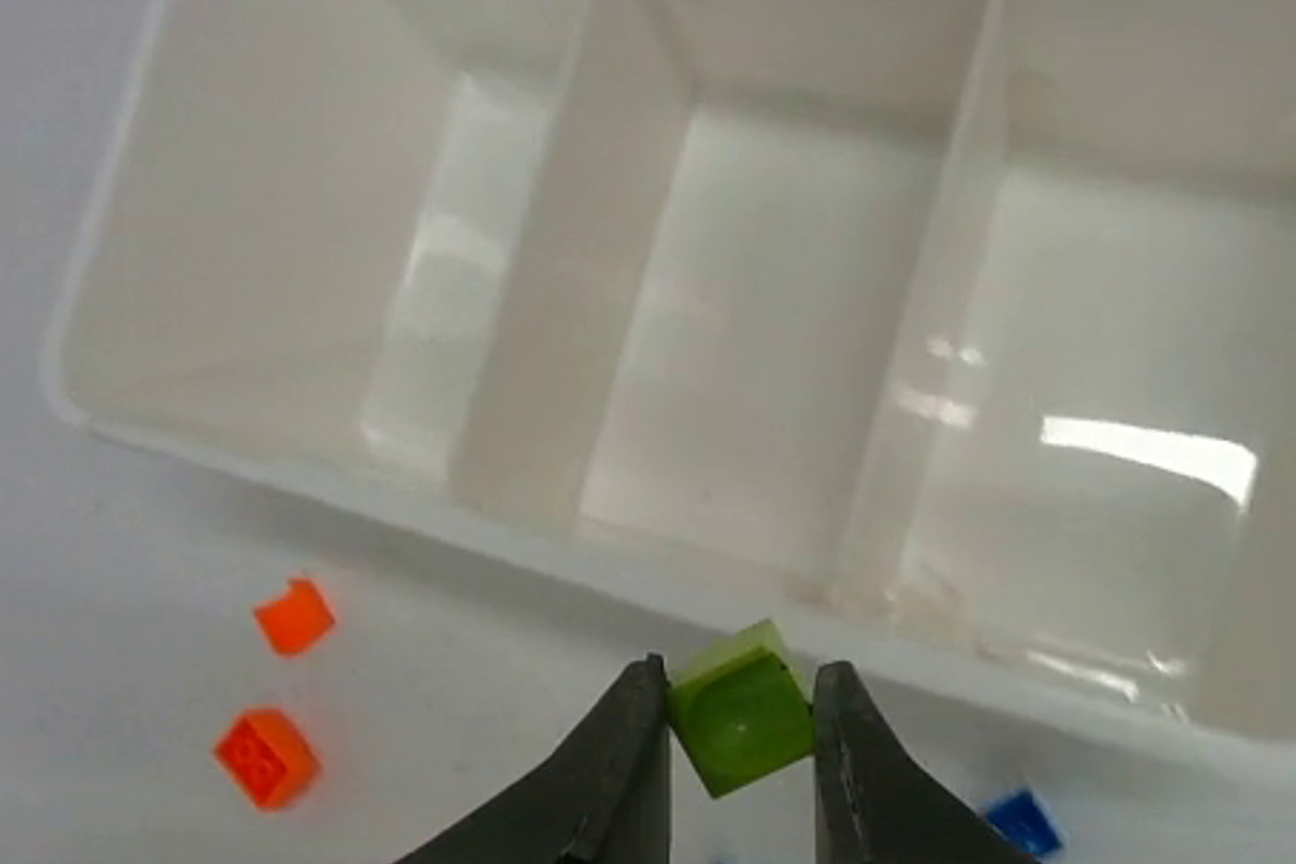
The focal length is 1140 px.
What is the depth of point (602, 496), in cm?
29.8
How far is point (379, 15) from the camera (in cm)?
28.0
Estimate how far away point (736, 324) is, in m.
0.291
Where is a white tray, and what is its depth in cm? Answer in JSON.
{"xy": [619, 224], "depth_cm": 27.7}
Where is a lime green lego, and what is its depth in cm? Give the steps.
Location: (739, 710)
Endpoints: (710, 649), (771, 772)
Size in pixels = sqrt((771 - 710)^2 + (772 - 649)^2) = 137 px
Physical size ≈ 1.8 cm
Distance = focal length * physical size / size in pixels = 1140 * 1.8 / 137 = 15.0 cm
